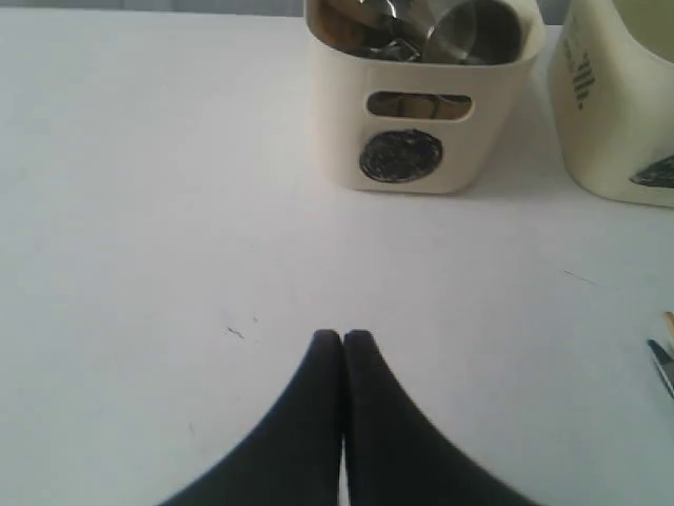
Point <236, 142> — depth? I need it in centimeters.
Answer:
51.6
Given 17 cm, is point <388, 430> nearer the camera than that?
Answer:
Yep
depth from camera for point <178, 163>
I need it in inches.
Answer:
19.4
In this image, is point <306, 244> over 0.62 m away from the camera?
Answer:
Nope
